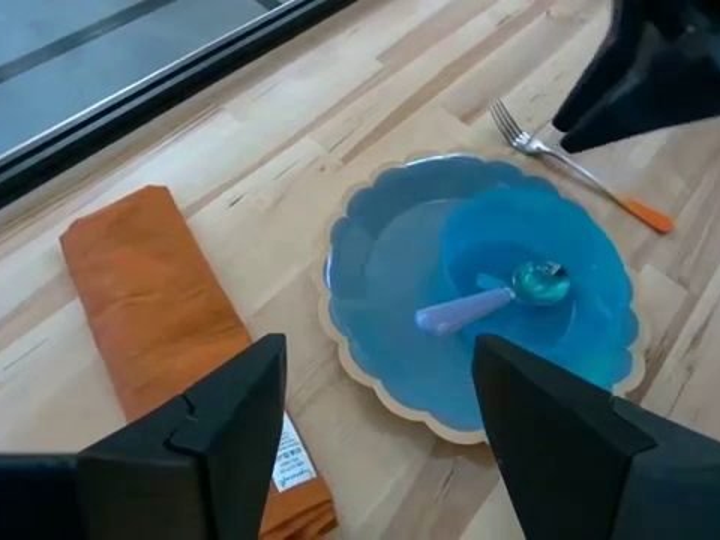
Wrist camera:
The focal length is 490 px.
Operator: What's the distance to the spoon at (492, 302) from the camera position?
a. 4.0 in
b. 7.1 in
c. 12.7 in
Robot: c. 12.7 in
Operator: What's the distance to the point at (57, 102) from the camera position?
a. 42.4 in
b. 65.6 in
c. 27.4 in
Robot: b. 65.6 in
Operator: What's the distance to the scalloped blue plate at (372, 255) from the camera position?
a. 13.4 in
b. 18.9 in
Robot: a. 13.4 in
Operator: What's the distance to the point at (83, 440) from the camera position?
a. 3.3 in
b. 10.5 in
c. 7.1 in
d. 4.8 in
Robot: b. 10.5 in
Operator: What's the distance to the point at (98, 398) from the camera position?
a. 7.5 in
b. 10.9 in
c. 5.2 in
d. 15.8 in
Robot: b. 10.9 in
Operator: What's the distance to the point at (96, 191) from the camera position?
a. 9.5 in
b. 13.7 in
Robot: b. 13.7 in
